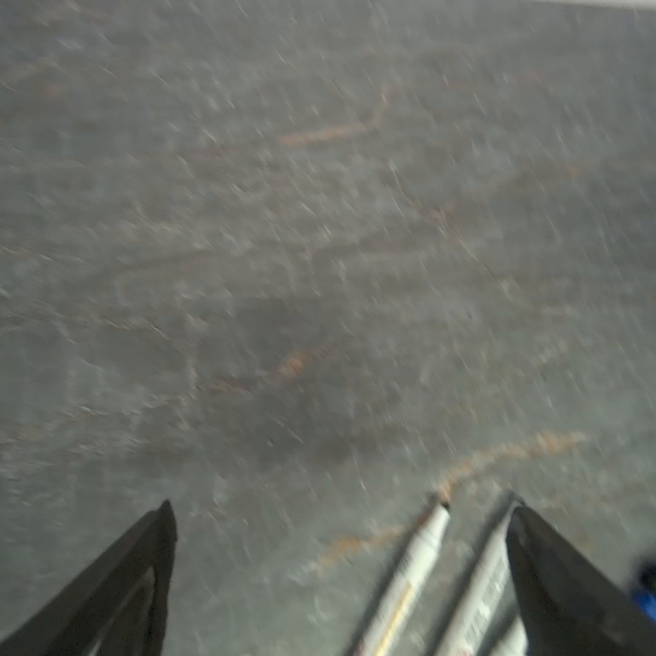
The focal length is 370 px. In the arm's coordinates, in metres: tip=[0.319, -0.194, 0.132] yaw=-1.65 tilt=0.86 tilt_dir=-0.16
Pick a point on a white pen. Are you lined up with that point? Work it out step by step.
White pen: at (383, 632)
Spot straight below the gripper: (306, 509)
Error right in the picture ~ 0.039 m
Error up in the picture ~ -0.053 m
Picture right, in the arm's axes = (cos(yaw), sin(yaw)) = (cos(-1.65), sin(-1.65)) = (-0.079, -0.997)
Picture up, in the arm's axes = (-sin(yaw), cos(yaw)) = (0.997, -0.079)
Move = error right * picture right + error up * picture up = 0.039 * (-0.079, -0.997) + (-0.053) * (0.997, -0.079) = (-0.056, -0.035) m
New position = tip + move = (0.319, -0.194) + (-0.056, -0.035) = (0.263, -0.229) m
Length of the move = sqrt((-0.056)**2 + (-0.035)**2) = 0.066 m
Lined up (within 0.02 m)? 0.066 >= 0.02, so no
